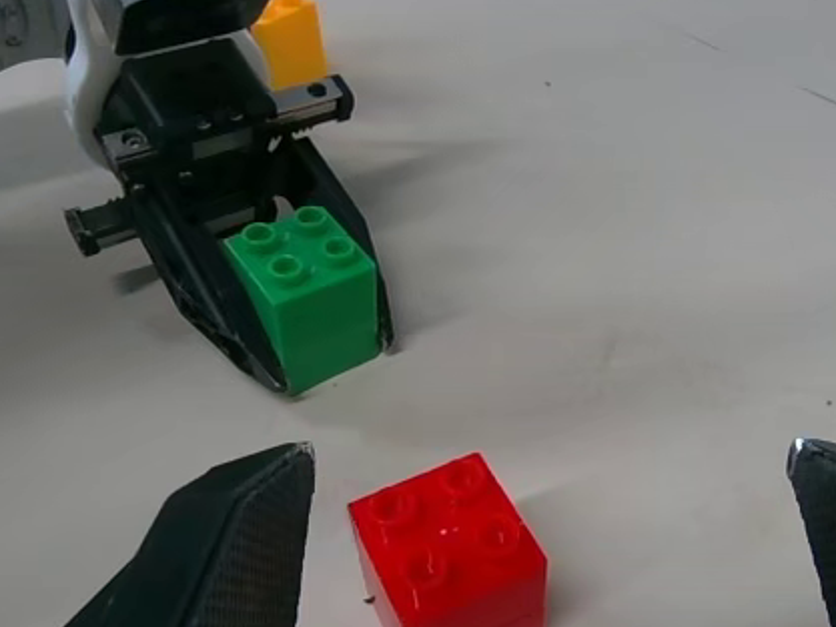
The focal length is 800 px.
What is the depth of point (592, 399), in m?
0.22
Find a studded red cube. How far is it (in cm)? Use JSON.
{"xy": [454, 561], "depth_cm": 14.8}
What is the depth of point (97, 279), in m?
0.27
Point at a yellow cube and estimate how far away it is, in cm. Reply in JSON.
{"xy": [289, 33], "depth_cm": 32.2}
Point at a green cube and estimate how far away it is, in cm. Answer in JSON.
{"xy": [307, 273], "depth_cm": 21.2}
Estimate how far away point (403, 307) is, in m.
0.26
